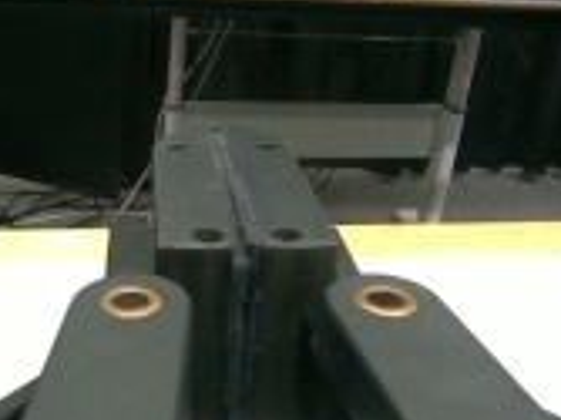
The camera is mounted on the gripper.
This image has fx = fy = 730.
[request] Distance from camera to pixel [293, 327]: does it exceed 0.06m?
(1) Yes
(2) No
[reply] 1
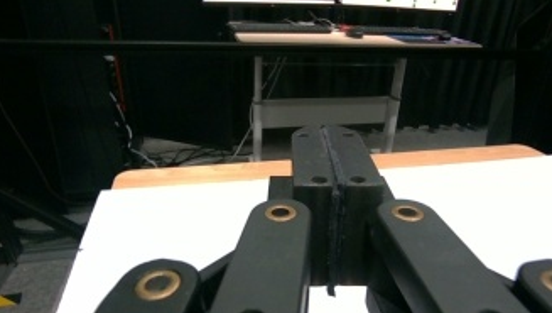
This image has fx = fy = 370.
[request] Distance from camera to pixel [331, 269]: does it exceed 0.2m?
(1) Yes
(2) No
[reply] 2
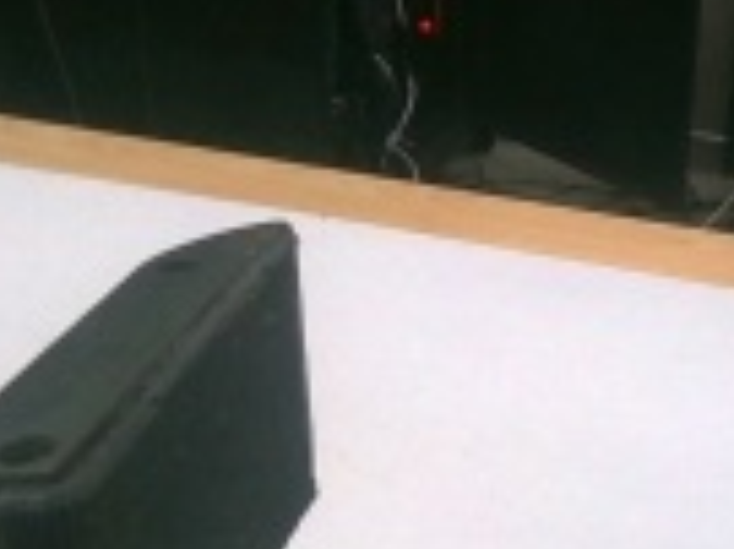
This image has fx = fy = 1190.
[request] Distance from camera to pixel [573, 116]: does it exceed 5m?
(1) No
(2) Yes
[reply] 1
